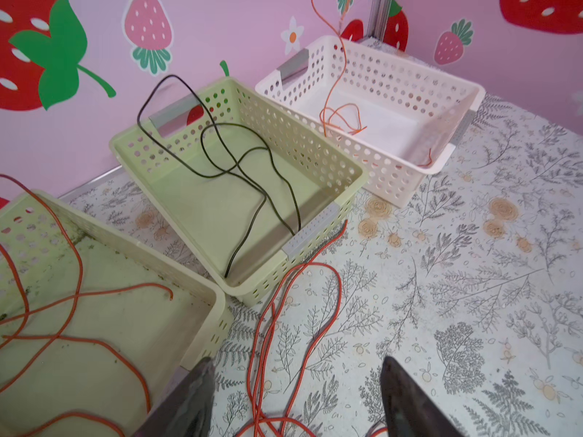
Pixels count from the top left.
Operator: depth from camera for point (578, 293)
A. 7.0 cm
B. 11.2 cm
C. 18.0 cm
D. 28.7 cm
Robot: D. 28.7 cm
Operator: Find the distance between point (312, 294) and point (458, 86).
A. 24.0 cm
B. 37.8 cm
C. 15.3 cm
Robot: B. 37.8 cm
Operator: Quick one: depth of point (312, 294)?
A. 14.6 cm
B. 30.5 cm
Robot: B. 30.5 cm
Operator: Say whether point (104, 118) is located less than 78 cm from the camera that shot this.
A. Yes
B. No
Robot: A. Yes
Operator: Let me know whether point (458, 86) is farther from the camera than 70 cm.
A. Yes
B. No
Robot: B. No
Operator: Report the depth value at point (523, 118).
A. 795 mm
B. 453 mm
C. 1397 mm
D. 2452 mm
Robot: B. 453 mm
